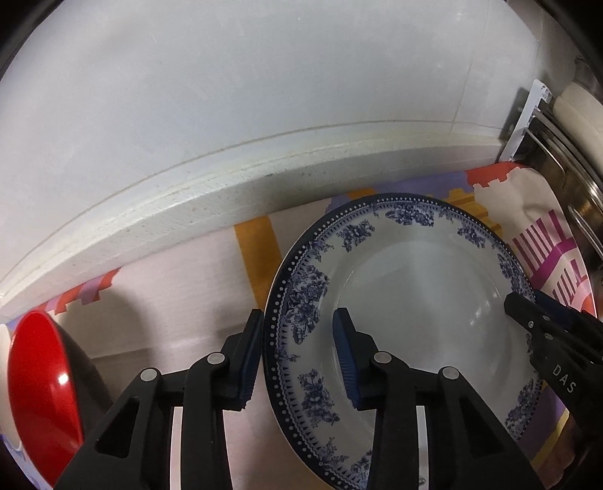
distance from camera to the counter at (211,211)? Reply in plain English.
The range from the camera to the counter at (211,211) is 15 centimeters.
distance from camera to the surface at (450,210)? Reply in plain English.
The range from the camera to the surface at (450,210) is 15 centimeters.
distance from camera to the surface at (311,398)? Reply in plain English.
The range from the camera to the surface at (311,398) is 9 centimeters.
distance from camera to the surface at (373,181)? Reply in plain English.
The range from the camera to the surface at (373,181) is 18 centimeters.
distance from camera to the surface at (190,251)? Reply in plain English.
The range from the camera to the surface at (190,251) is 15 centimeters.
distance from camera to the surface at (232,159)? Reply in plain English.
The range from the camera to the surface at (232,159) is 14 centimeters.
